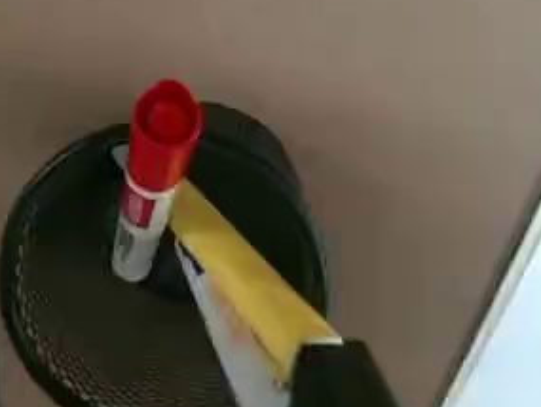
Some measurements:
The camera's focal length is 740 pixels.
Q: Estimate the distance between the camera and the spot at 380,234.
A: 29.0 cm
Q: Not the pixel distance, the real one: how far is the spot at 471,16 from the spot at 509,223?
A: 7.9 cm
Q: For the spot at 412,149 and the spot at 86,189, whose distance to the camera is larger?
A: The spot at 412,149
Q: I want to know how far the spot at 509,223 is from the camera.
A: 28.9 cm
Q: From where this photo was taken, how far away is the spot at 262,132?
A: 26.6 cm
Q: Looking at this photo, what's the depth of the spot at 445,82?
A: 27.7 cm
Q: The spot at 471,16 closer than 11 cm to the lens?
A: No
